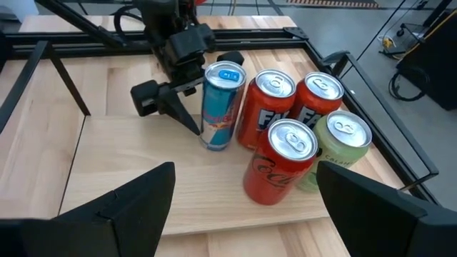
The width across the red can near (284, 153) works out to 0.06 meters.
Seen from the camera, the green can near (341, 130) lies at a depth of 0.27 meters.
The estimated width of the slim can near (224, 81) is 0.05 meters.
